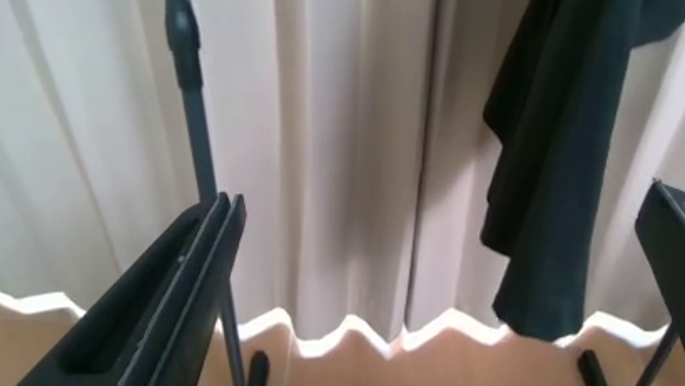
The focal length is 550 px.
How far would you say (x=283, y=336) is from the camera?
4.285ft

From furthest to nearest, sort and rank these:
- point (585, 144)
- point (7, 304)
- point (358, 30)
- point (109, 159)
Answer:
point (7, 304), point (109, 159), point (358, 30), point (585, 144)

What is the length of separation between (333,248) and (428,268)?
20.1 cm

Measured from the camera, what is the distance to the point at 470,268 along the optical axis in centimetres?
116.4

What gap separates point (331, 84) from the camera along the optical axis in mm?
932

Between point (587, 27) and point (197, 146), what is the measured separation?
0.458 m

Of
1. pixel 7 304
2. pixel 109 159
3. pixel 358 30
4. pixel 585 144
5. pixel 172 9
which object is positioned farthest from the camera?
pixel 7 304

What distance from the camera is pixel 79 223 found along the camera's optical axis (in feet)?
3.888

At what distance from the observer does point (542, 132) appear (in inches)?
16.97

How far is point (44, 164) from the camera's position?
1101 millimetres

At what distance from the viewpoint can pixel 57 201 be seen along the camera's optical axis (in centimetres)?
115.5

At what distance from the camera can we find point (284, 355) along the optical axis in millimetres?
1265

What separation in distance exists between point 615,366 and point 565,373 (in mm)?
133

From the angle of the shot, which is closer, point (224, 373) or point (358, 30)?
point (358, 30)

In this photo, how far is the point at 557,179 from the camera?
1.323 feet

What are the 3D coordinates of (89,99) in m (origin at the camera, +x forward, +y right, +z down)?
(1.007, -0.432, -0.159)

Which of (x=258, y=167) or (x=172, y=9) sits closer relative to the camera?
(x=172, y=9)

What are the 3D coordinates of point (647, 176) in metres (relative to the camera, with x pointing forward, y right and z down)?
(1.018, 0.596, -0.034)

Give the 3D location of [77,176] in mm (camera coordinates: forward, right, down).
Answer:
(1109, -502, -30)

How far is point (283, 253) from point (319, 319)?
6.95 inches

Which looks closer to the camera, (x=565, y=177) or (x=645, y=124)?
(x=565, y=177)

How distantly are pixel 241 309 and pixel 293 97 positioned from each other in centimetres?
57.2
